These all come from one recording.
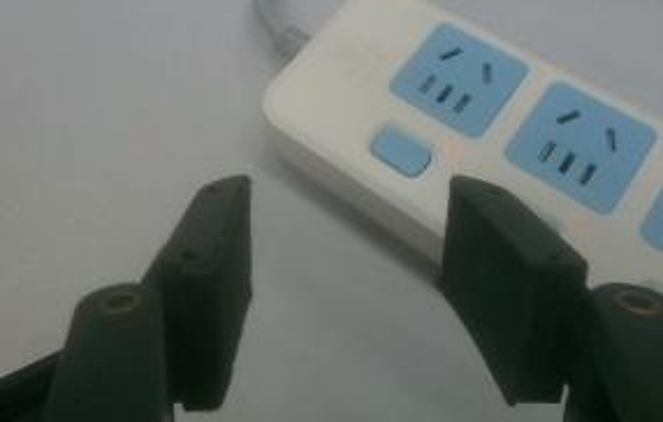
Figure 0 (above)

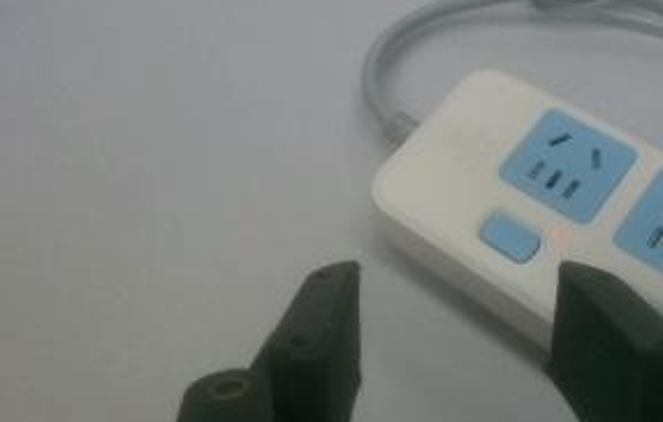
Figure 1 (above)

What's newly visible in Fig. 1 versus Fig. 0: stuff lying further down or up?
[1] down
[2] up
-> 2
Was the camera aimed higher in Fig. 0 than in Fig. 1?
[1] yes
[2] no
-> 2
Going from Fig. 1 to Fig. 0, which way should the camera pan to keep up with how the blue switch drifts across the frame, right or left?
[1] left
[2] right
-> 1
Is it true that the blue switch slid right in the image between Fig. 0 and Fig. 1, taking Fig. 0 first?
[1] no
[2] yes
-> 2
